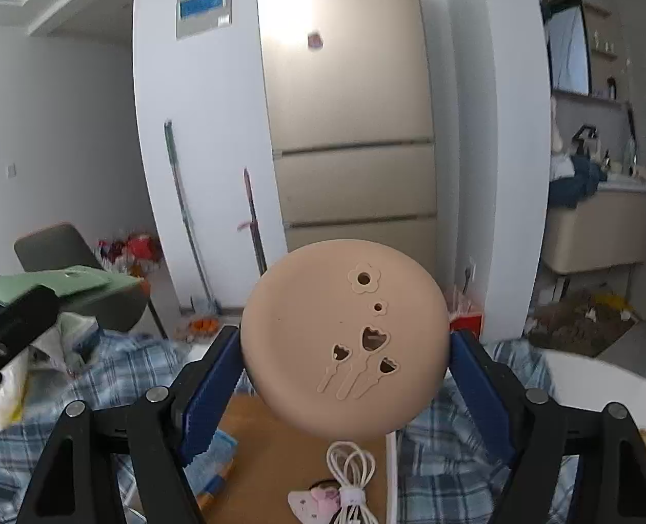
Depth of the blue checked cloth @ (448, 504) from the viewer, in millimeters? 212
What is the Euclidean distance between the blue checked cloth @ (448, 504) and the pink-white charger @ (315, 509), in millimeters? 123
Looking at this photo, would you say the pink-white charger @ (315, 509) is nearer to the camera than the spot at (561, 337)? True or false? True.
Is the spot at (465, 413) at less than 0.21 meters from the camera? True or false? False.
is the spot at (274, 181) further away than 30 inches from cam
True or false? True.
